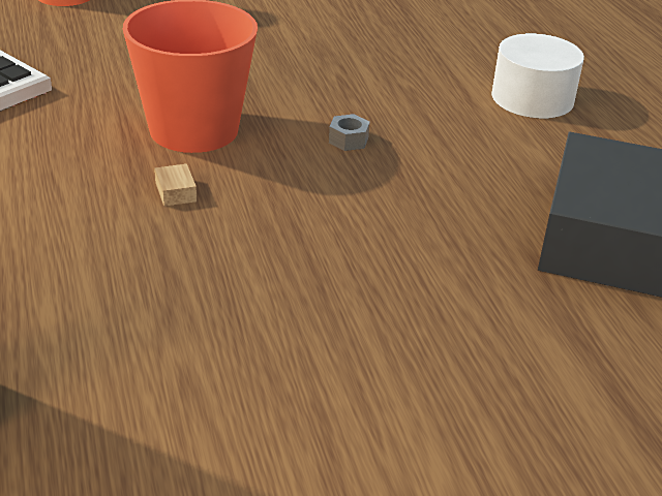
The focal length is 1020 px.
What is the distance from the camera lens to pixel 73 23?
852mm

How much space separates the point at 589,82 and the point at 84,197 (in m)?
0.410

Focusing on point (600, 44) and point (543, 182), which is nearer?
point (543, 182)

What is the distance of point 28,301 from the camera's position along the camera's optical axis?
563 mm

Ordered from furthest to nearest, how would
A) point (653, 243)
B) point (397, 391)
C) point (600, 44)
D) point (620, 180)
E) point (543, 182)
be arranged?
1. point (600, 44)
2. point (543, 182)
3. point (620, 180)
4. point (653, 243)
5. point (397, 391)

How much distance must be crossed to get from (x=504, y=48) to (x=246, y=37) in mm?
199

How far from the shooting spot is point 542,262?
604mm

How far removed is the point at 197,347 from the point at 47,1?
0.464 meters

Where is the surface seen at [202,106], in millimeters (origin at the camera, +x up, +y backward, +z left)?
(93, -670, 84)

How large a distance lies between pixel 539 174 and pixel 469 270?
0.126 meters

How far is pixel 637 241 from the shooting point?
0.577 m

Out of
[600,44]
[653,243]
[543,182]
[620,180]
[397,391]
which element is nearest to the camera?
[397,391]

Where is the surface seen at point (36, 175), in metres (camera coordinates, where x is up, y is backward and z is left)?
(0.047, -0.665, 0.192)

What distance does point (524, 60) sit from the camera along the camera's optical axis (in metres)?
0.748

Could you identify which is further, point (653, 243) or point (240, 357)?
point (653, 243)

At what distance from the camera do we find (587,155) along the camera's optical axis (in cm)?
63.6

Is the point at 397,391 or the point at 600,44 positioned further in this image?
the point at 600,44

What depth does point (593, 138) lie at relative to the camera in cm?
65.4

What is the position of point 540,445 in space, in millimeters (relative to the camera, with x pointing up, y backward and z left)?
(-96, -496, -102)

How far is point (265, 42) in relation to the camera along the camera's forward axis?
2.757ft

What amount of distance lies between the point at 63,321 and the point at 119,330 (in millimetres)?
31

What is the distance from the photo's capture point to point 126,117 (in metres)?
0.731

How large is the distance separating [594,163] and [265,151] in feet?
0.724
